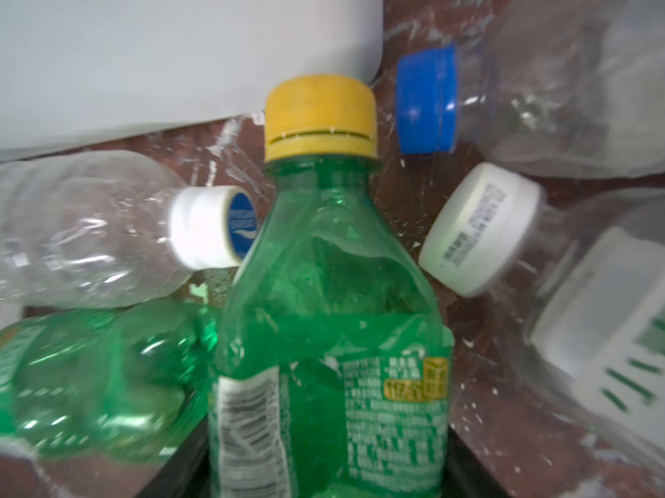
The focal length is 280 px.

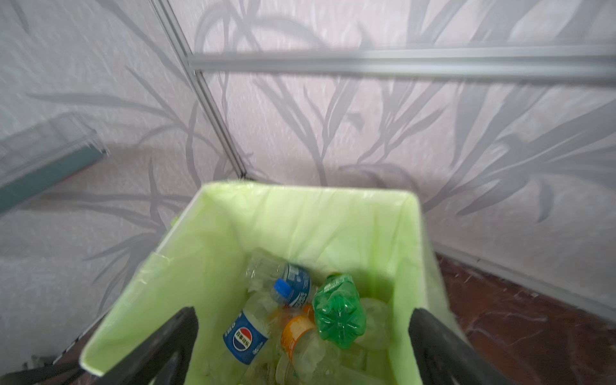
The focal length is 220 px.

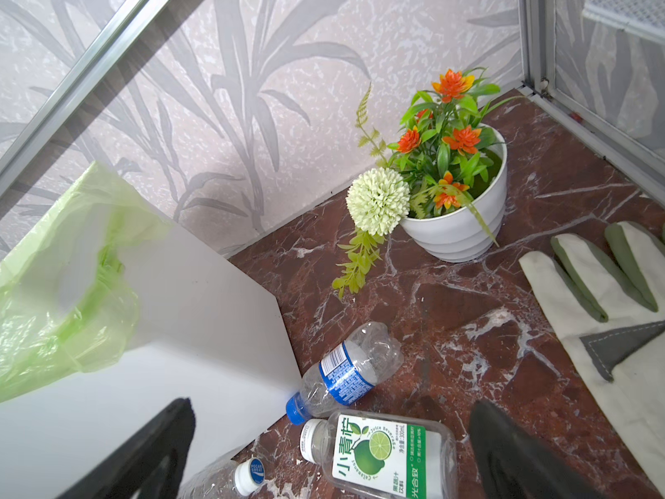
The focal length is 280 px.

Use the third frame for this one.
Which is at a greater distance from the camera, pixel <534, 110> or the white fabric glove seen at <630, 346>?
Pixel <534, 110>.
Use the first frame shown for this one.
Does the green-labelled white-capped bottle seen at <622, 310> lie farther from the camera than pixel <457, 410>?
No.
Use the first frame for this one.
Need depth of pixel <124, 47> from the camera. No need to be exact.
Roughly 0.09 m.
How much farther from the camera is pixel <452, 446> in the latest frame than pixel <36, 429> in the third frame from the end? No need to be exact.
0.16 m.
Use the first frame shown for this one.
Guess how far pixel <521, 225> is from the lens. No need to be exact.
Roughly 0.08 m.
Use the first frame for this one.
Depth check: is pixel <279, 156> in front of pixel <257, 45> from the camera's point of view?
Yes.
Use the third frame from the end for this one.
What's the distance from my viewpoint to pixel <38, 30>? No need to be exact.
Roughly 0.08 m.
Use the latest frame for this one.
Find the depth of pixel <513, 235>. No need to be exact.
Roughly 0.35 m.
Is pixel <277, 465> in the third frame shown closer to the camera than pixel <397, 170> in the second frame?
Yes.
